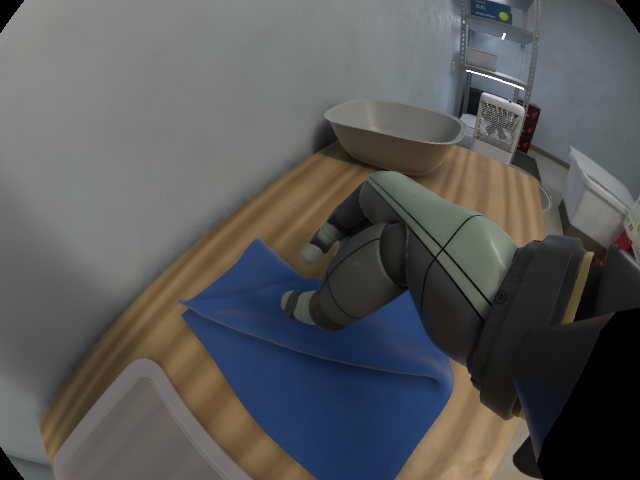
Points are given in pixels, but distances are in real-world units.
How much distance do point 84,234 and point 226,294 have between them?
0.777ft

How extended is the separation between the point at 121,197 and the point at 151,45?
0.22m

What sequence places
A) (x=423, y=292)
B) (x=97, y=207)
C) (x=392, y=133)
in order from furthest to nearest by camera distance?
(x=392, y=133)
(x=97, y=207)
(x=423, y=292)

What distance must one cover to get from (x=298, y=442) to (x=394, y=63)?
3.387 ft

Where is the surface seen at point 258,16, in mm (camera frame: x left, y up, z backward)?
(106, 386, -251)

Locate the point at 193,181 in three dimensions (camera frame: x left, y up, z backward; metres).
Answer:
(0.208, 0.096, -0.330)

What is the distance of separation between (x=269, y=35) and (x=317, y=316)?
0.45 metres

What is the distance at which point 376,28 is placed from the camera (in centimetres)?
48.3

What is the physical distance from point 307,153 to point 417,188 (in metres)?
0.47

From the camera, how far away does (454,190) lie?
38.7 cm

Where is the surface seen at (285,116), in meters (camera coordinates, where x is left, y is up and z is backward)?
(0.071, 0.254, -0.421)

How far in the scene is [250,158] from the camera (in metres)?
0.41

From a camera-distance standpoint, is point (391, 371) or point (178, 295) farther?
point (178, 295)

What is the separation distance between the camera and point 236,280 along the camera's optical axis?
29.3cm

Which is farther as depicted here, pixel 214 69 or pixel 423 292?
pixel 214 69

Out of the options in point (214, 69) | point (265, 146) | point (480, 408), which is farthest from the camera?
point (265, 146)

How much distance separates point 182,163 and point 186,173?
0.74 inches

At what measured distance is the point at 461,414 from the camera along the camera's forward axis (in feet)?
0.51

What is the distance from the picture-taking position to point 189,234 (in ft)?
1.19

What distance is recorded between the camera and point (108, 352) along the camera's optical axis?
22.4 cm

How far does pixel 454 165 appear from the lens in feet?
1.47

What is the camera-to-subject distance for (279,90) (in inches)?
14.83

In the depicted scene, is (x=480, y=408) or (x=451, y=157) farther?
(x=451, y=157)
